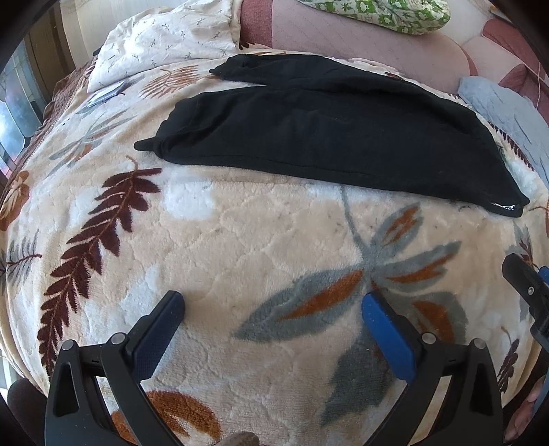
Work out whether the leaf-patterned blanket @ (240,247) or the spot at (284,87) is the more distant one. The spot at (284,87).
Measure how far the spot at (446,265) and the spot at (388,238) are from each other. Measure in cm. Around 5.7 centimetres.
